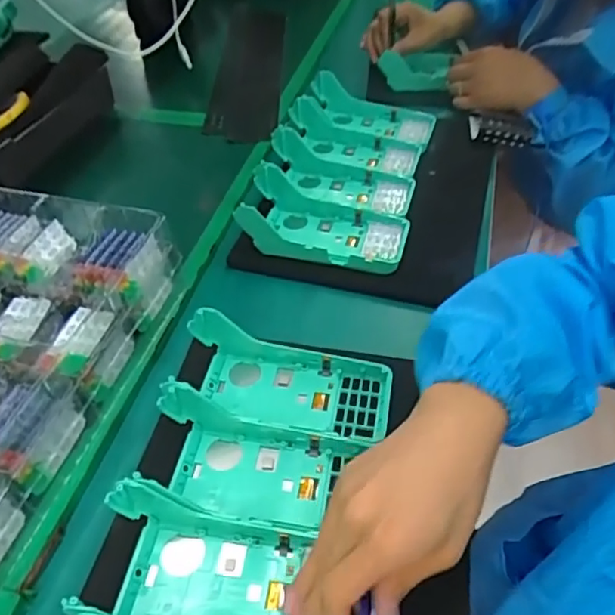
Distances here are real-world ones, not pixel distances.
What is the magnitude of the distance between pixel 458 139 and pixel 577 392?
1.480 ft

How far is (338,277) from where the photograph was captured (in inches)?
22.22

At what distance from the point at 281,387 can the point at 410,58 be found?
591 millimetres

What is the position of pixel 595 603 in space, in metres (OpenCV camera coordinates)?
(0.165, 0.170, 0.322)

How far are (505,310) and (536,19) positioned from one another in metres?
0.621

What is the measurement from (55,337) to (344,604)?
12.59 inches

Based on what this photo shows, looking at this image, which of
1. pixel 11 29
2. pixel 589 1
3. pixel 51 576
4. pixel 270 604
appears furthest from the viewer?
pixel 11 29

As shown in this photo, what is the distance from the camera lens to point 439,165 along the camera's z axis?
67.4 cm

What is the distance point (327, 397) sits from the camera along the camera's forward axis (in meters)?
0.461

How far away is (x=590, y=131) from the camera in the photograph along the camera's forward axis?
70.5 cm

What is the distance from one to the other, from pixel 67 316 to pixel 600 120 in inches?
25.98

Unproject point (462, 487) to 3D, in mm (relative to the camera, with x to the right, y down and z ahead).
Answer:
(85, 99, 309)

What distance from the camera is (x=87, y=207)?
529mm

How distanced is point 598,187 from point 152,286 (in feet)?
1.915

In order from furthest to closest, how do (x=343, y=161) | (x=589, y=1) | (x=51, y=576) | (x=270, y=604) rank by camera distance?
(x=589, y=1) → (x=343, y=161) → (x=51, y=576) → (x=270, y=604)

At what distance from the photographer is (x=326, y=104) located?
761 mm

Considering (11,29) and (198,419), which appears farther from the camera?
(11,29)

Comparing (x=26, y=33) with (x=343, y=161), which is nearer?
(x=343, y=161)

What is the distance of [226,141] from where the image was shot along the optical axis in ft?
2.386

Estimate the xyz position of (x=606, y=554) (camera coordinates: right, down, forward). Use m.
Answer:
(0.167, 0.138, 0.314)

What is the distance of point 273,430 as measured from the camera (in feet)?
1.426

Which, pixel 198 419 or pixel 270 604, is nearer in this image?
pixel 270 604

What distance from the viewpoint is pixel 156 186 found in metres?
0.795
